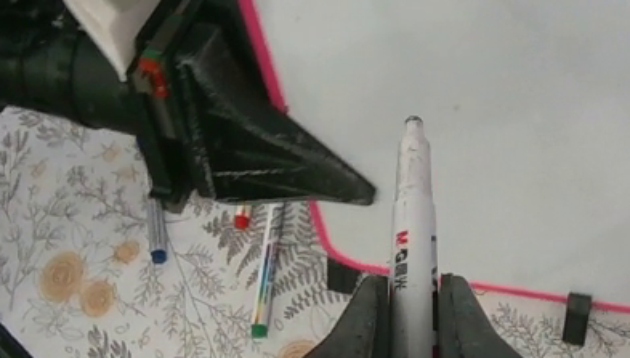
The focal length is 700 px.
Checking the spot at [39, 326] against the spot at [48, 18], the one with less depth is the spot at [48, 18].
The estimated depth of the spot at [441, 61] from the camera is 26.9 centimetres.
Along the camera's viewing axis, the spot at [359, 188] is 34.3 centimetres out.
